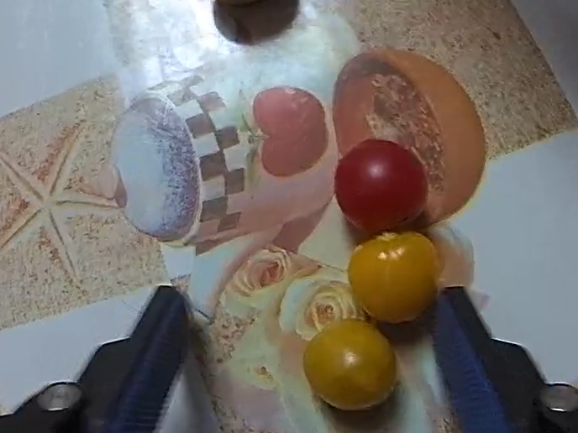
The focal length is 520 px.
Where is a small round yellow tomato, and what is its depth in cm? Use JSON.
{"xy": [394, 268], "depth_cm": 11.4}
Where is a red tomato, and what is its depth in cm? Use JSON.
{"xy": [380, 177], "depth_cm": 12.0}
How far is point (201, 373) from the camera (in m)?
0.124
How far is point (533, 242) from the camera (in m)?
0.132
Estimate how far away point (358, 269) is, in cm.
11.8
